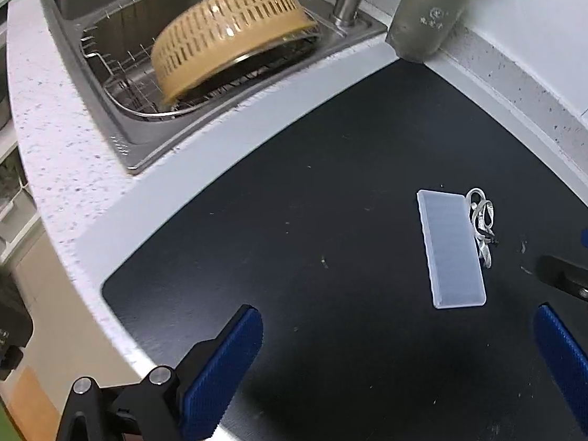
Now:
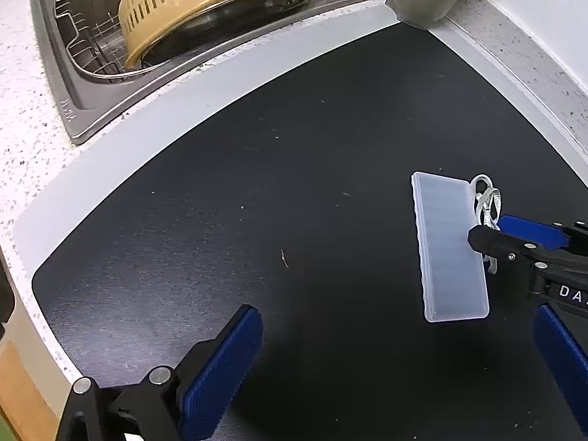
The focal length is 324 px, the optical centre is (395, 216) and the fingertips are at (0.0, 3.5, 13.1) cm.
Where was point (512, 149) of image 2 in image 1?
[503, 164]
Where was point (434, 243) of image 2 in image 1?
[438, 245]
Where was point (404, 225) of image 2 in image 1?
[412, 233]
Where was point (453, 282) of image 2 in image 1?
[455, 276]
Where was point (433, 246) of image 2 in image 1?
[438, 248]
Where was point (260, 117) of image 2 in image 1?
[292, 150]
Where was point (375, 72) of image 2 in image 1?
[382, 107]
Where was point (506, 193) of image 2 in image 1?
[498, 203]
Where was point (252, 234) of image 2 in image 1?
[289, 246]
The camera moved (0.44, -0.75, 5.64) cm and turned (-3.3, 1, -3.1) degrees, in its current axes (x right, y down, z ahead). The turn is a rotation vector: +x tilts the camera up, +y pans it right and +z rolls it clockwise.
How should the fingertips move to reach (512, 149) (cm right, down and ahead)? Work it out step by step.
In image 1: (503, 164)
Lens distortion: too large to triangulate
Estimated depth ≈ 31.7 cm
Right of the camera ≈ 12.3 cm
Down from the camera ≈ -6.9 cm
Offset = (right, down, depth) − fingertips = (12.3, -6.9, 31.7) − (0.0, 3.5, 13.1) = (12.3, -10.4, 18.6) cm
Would closing now pinch that exact spot? no
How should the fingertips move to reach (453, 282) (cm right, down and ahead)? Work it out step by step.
In image 1: (455, 276)
Lens distortion: small
Without the rotation = (455, 276) rotated by (3.3, -1, 3.1) degrees = (446, 260)
Shift in y = 260 − 282 = -22 px
Pixels from centre = 260 − 216 = 44 px
Depth = (focal length × move down − pixels from centre × move ahead) ÷ shift = (324 × (-0.75) − 44 × 5.64) ÷ (-22) = (-243 − 248.16) ÷ (-22) = -491.16 ÷ (-22) = 22.3 cm
Right of the camera ≈ 4.1 cm
Down from the camera ≈ 4.7 cm
Offset = (right, down, depth) − fingertips = (4.1, 4.7, 22.3) − (0.0, 3.5, 13.1) = (4.1, 1.2, 9.2) cm
Would closing now pinch that exact spot? no
